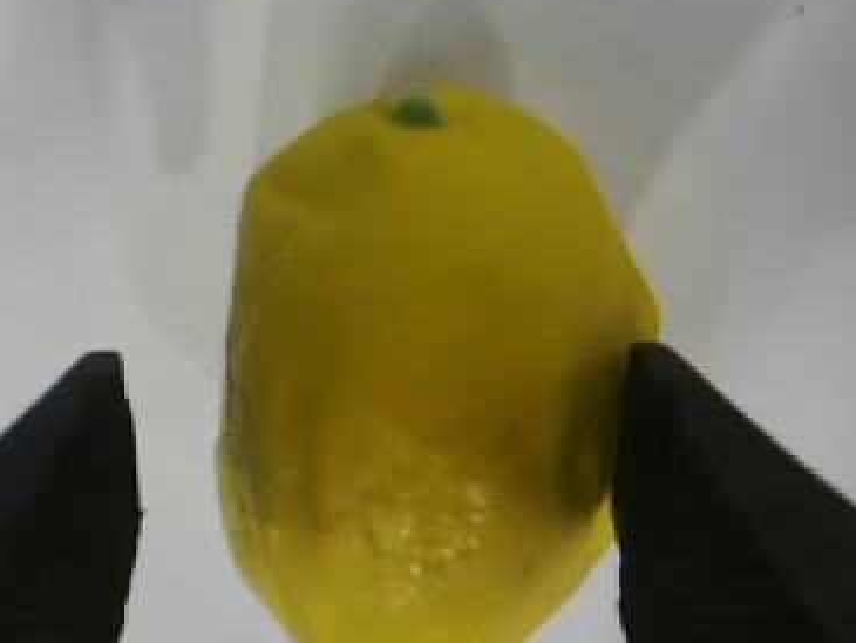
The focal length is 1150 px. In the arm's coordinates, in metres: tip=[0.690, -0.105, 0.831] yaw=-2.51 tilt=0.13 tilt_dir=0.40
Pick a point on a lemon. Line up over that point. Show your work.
Lemon: pixel (420, 397)
Going straight down, the gripper lands at: (367, 429)
Offset right in the picture ≈ 0.007 m
Offset up in the picture ≈ 0.007 m
Picture right, in the arm's axes = (cos(yaw), sin(yaw)) = (cos(-2.51), sin(-2.51)) = (-0.807, -0.590)
Picture up, in the arm's axes = (-sin(yaw), cos(yaw)) = (0.590, -0.807)
Move = offset right · picture right + offset up · picture up = 0.007 · (-0.807, -0.590) + 0.007 · (0.590, -0.807) = (-0.002, -0.010) m
Target = tip + move = (0.690, -0.105) + (-0.002, -0.010) = (0.688, -0.115) m
Length of the move = √((-0.002)² + (-0.010)²) = 0.010 m
Lined up before the move (within 0.02 m)? 0.010 < 0.02, so yes
